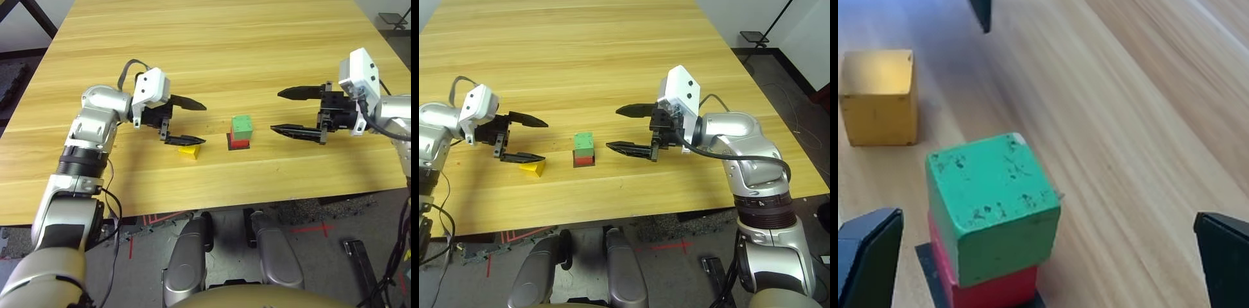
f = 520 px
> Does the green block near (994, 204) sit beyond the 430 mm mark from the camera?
no
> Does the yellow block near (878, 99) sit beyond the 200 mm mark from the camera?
yes
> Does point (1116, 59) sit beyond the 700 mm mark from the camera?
no
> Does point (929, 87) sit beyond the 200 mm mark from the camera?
yes
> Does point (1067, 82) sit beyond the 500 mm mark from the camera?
no
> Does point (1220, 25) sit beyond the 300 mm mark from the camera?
yes
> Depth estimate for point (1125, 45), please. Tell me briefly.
Approximately 393 mm.
